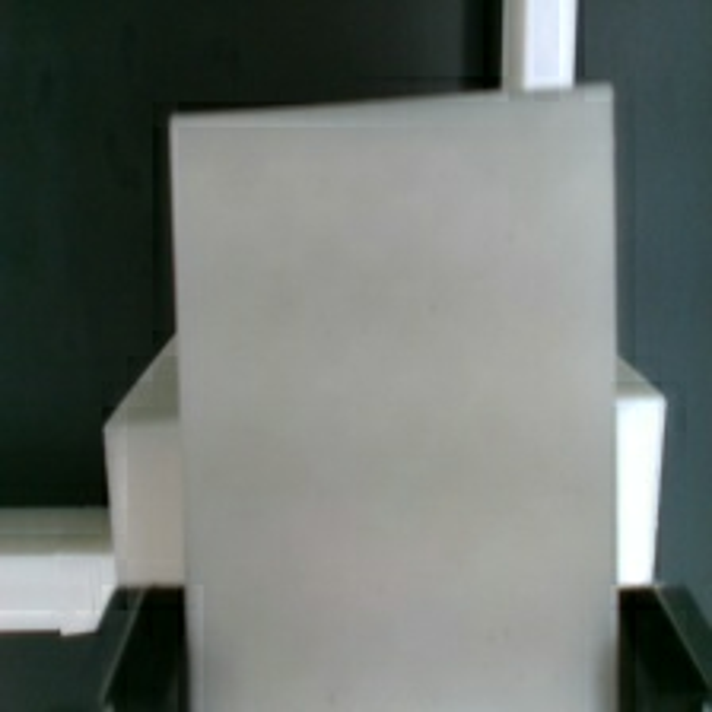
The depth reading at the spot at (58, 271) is nine inches.
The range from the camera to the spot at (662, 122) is nine inches.
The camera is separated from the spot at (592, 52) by nine inches.
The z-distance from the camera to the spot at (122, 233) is nine inches.
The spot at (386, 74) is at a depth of nine inches.
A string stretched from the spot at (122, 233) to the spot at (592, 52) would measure nine inches.
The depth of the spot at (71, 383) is nine inches.
